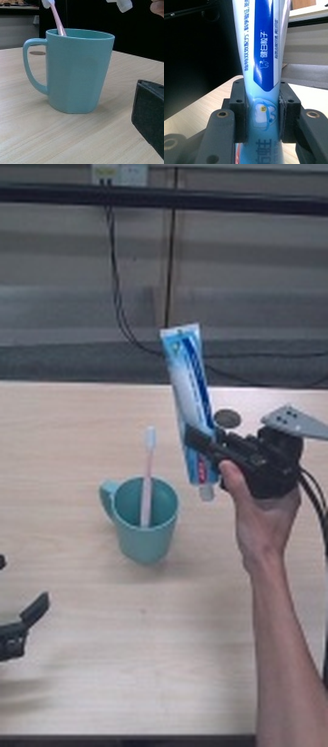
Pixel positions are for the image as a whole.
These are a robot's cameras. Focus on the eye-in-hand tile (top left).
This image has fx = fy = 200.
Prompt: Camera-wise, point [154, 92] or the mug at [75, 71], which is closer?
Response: Point [154, 92].

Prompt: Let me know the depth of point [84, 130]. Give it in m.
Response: About 0.233 metres.

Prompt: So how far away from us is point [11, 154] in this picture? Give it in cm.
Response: About 17.7 centimetres.

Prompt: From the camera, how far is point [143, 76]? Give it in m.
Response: About 0.455 metres.

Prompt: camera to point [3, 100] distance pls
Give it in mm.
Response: About 267 millimetres.

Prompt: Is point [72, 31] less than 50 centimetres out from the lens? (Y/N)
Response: Y.

